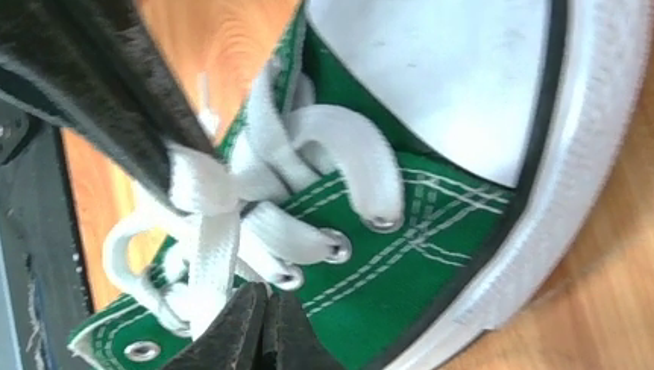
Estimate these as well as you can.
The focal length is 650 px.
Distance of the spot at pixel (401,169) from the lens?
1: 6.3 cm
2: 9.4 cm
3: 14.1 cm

3

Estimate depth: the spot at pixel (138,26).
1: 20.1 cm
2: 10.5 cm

2

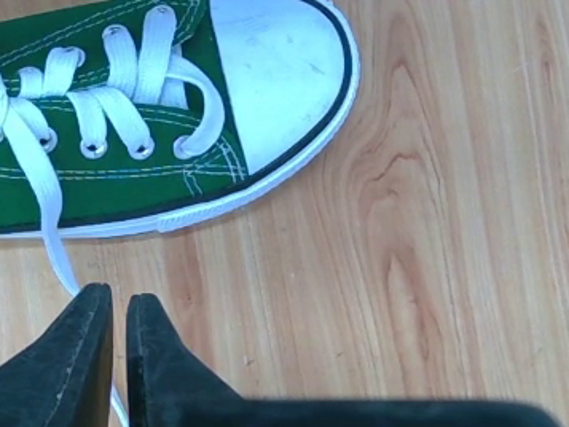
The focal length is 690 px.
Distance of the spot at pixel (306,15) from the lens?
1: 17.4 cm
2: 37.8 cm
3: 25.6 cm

3

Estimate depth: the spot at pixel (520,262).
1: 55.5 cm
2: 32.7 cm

2

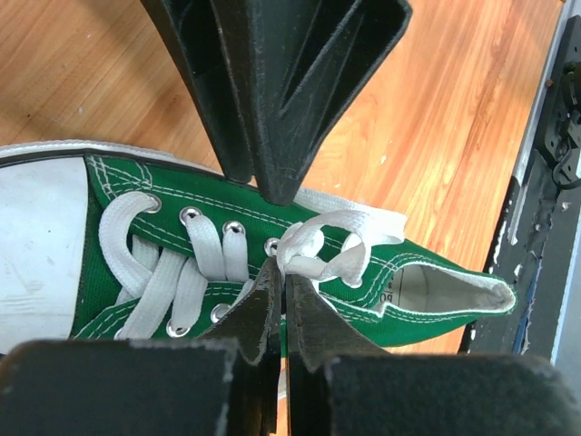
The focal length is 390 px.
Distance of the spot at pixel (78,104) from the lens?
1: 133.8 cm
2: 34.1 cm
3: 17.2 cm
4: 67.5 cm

3

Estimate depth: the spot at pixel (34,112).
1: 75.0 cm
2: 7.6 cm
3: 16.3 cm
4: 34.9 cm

3

